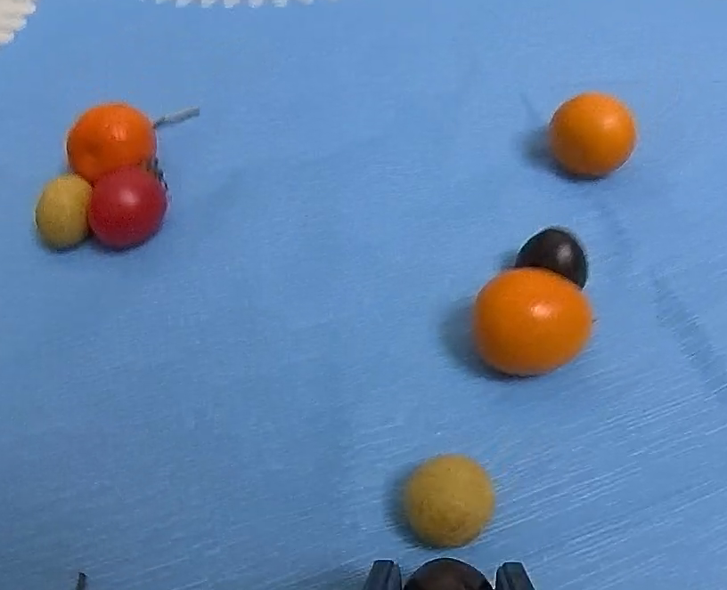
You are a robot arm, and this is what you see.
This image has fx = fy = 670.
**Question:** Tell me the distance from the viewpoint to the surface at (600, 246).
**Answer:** 9.8 inches

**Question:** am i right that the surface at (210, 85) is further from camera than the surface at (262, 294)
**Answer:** yep

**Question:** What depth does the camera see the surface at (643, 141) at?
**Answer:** 11.6 inches

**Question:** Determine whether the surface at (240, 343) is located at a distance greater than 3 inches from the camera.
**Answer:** yep

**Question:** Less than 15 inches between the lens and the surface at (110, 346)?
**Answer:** yep

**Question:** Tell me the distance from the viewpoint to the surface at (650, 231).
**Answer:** 10.0 inches

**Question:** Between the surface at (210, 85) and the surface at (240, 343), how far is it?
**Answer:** 6.0 inches

